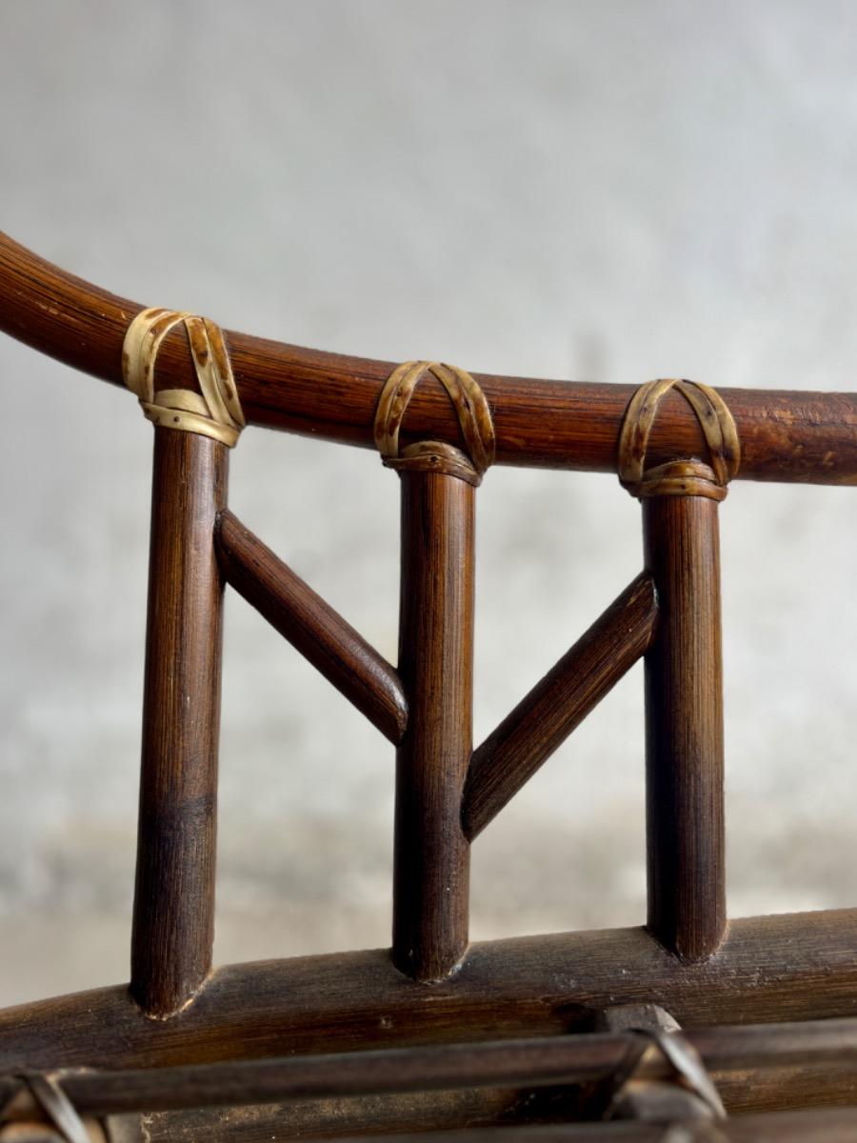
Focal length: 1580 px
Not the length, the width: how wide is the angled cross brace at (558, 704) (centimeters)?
1.7 centimeters

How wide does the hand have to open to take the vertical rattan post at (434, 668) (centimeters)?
2.0 centimeters

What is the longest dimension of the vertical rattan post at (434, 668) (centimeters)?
17.9 centimeters

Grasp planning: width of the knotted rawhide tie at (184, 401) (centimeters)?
3.0 centimeters

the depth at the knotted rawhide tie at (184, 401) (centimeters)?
45.6 centimeters

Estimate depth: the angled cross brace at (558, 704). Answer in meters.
0.463 meters

